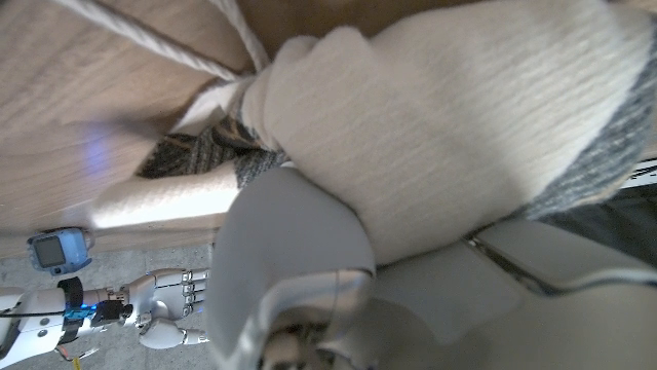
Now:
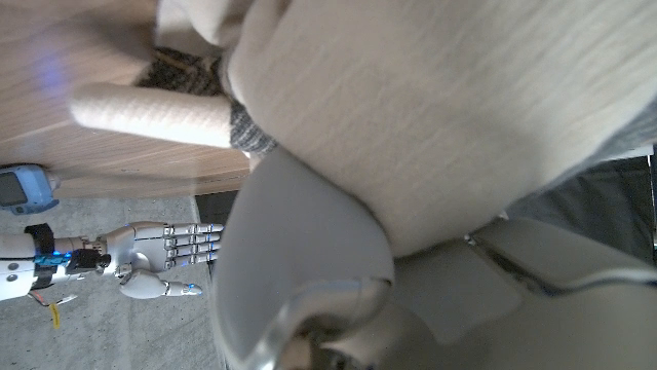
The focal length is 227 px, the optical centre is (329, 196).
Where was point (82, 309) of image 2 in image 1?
[99, 367]
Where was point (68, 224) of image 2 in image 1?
[94, 278]
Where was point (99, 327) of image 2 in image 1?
out of view
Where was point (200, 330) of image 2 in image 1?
out of view
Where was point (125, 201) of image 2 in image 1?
[147, 252]
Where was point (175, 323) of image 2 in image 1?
out of view
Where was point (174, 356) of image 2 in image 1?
out of view
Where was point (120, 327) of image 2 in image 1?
out of view
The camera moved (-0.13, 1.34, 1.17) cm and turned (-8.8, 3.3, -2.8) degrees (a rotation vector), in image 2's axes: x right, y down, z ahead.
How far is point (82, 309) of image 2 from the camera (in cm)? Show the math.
In image 1: (99, 367)
Lens distortion: small, but non-square pixels can throw off triangulation
Estimated depth ≈ 71.6 cm
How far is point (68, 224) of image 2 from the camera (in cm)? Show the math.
In image 1: (94, 278)
Lens distortion: small, but non-square pixels can throw off triangulation
Estimated depth ≈ 72.6 cm
